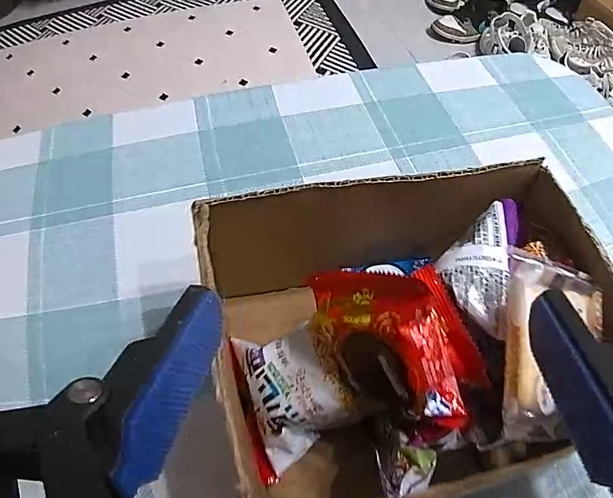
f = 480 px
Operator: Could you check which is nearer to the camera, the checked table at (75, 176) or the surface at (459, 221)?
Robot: The surface at (459, 221) is closest.
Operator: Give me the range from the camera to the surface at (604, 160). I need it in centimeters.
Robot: 45.9 cm from the camera.
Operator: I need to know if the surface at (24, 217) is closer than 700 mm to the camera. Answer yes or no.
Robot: yes
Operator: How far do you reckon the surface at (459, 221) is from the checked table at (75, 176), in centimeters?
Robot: Looks like 34.7 cm.
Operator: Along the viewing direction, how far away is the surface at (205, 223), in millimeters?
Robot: Estimated at 267 mm.
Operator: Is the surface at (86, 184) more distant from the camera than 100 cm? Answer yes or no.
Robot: no
